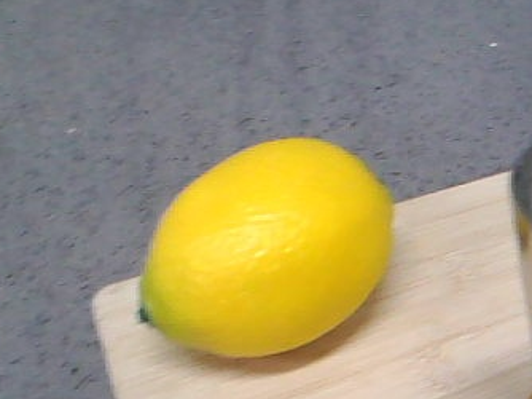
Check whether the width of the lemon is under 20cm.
Yes
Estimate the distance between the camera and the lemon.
Approximately 23.4cm.
